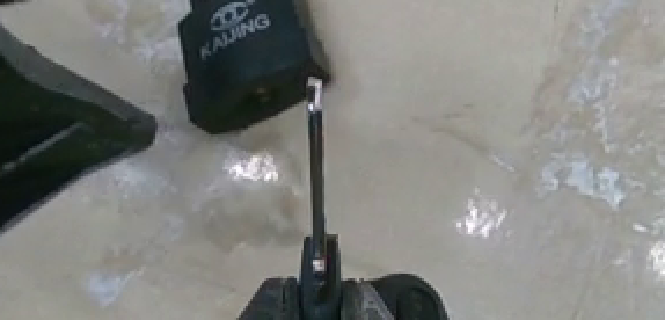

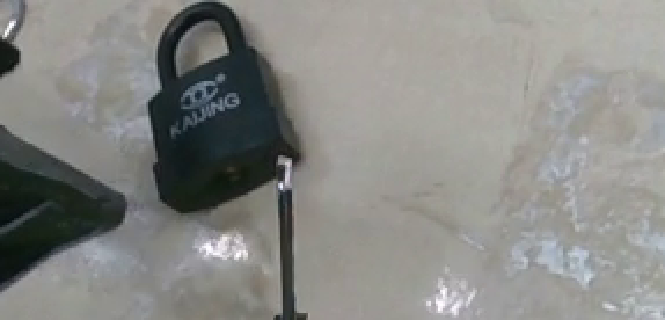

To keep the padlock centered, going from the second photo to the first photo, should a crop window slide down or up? up
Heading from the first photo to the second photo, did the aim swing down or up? up
